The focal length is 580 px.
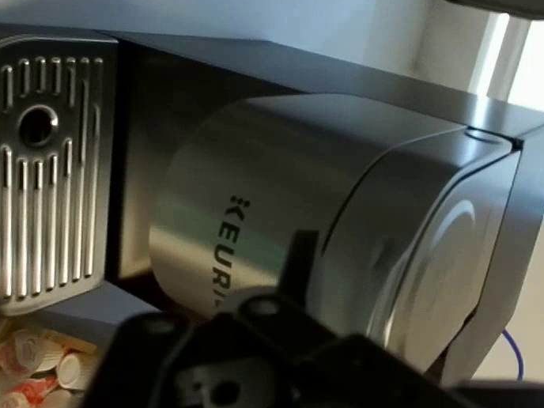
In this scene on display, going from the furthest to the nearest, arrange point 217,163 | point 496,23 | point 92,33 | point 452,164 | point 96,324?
point 496,23 → point 96,324 → point 92,33 → point 217,163 → point 452,164

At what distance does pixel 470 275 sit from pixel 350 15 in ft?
1.749

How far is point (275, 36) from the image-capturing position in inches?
25.64

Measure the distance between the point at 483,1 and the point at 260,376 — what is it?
335mm

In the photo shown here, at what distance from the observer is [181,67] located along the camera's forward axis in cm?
42.3

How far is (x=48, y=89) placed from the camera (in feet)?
1.350

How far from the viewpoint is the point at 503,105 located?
18.38 inches

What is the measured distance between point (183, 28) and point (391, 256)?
1.269 feet

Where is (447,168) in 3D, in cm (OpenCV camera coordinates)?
(7.7, -1.6, 24.6)

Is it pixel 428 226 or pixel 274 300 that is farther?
pixel 428 226

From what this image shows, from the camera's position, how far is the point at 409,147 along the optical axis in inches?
10.50

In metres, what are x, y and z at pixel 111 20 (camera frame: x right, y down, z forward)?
(-0.123, -0.144, 0.478)

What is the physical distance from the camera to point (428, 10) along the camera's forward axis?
0.944 meters

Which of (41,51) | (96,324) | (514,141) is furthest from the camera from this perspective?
(96,324)

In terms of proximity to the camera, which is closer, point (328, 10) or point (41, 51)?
point (41, 51)

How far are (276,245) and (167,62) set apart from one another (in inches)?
9.09

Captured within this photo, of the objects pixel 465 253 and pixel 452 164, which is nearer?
pixel 452 164

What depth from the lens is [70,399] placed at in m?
0.496

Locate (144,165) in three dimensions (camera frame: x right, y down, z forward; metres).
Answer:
(-0.095, -0.030, 0.464)

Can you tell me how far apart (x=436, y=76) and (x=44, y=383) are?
0.737m

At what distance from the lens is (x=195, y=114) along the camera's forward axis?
0.422 metres

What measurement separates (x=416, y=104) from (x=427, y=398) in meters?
0.335

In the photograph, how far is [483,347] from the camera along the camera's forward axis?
1.404ft
